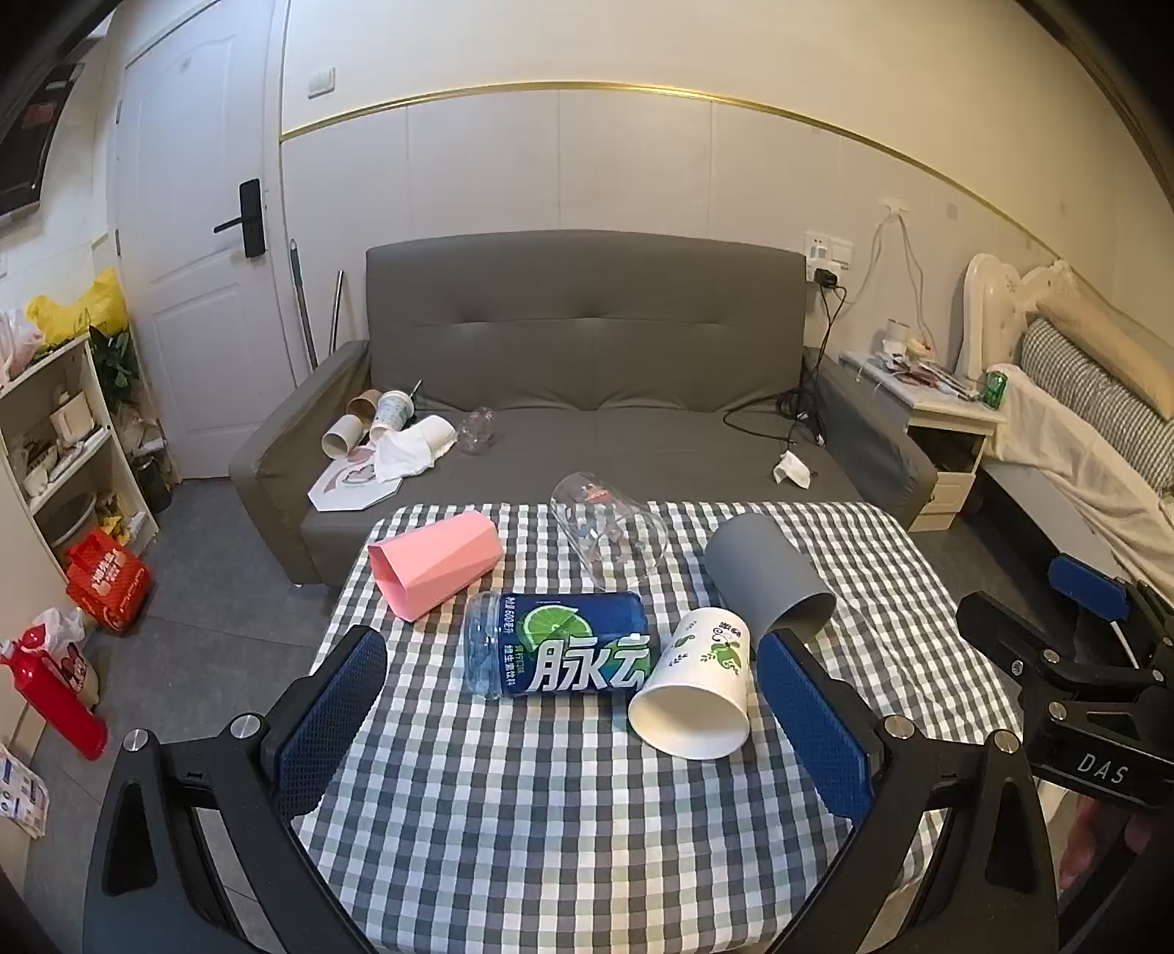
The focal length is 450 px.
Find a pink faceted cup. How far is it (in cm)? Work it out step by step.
Pixel: (433, 561)
Edge pixels: (425, 525), (450, 597)
Apparent size = sqrt((450 - 425)^2 + (597 - 525)^2) = 76 px
Physical size: about 5.8 cm
Distance from the camera = focal length * physical size / apparent size = 450 * 5.8 / 76 = 34.3 cm
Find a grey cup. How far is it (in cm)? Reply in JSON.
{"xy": [770, 575], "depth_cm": 28.8}
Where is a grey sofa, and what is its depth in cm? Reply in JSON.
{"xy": [587, 366], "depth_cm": 107.3}
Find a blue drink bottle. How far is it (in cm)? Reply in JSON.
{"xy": [560, 646], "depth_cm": 24.8}
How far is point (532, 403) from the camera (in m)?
1.109
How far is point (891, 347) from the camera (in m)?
1.010
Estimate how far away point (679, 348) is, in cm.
105.4
